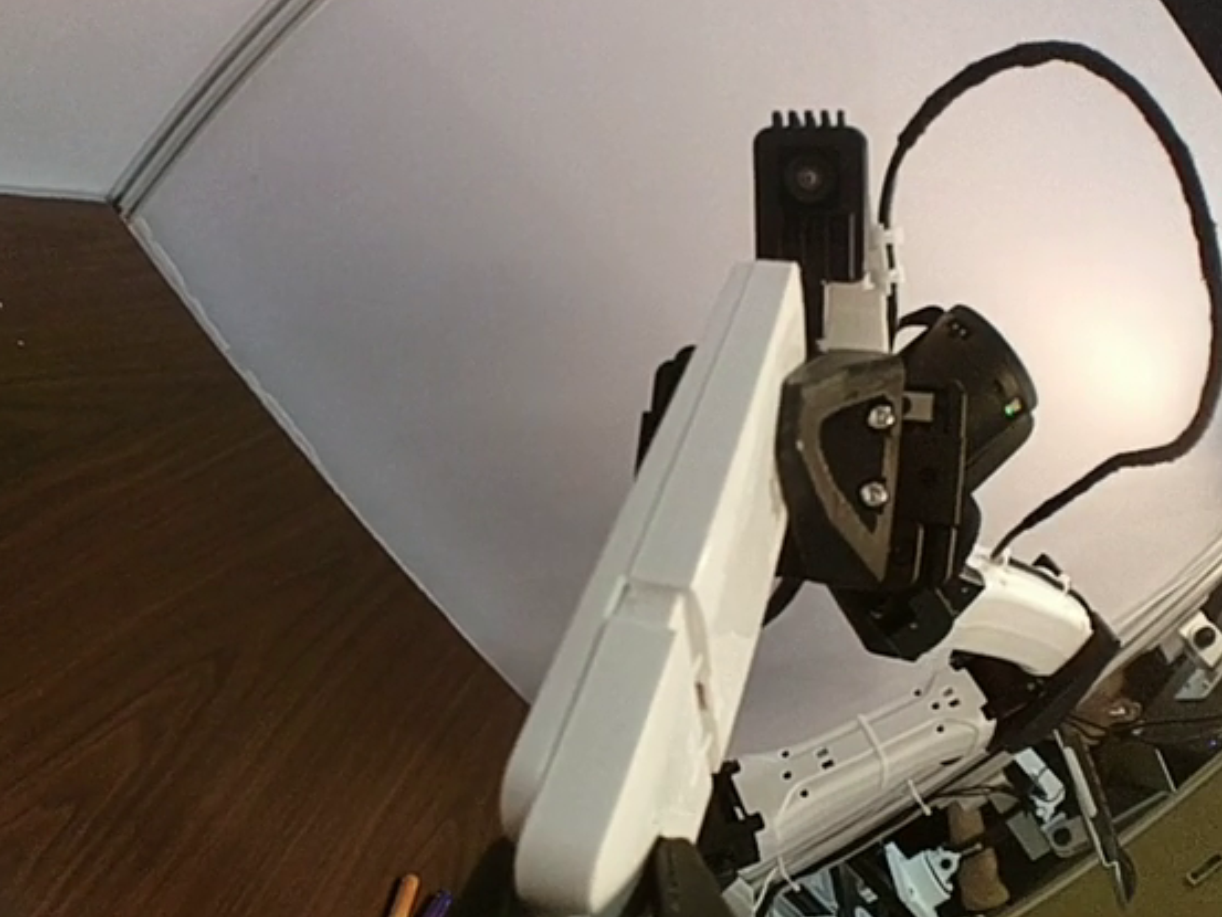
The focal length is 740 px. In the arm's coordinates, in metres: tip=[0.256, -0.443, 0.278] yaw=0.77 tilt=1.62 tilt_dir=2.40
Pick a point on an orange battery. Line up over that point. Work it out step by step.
Orange battery: at (403, 902)
Going straight down, the gripper lands at: (590, 869)
Offset right in the picture ≈ 0.129 m (measured parallel to the ground, though from here the point appears left of the landing spot)
Offset up in the picture ≈ 0.202 m (measured parallel to the ground, though from here the point appears below the landing spot)
Picture right, in the arm's axes = (cos(yaw), sin(yaw)) = (cos(0.77), sin(0.77)) = (0.718, 0.696)
Picture up, in the arm's axes = (-sin(yaw), cos(yaw)) = (-0.696, 0.718)
Move = offset right × picture right + offset up × picture up = 0.129 × (0.718, 0.696) + 0.202 × (-0.696, 0.718) = (-0.048, 0.235) m
Target = tip + move = (0.256, -0.443) + (-0.048, 0.235) = (0.208, -0.208) m
Distance to move = √((-0.048)² + 0.235²) = 0.240 m
Already lined up (within 0.02 m)? 0.240 ≥ 0.02, so no
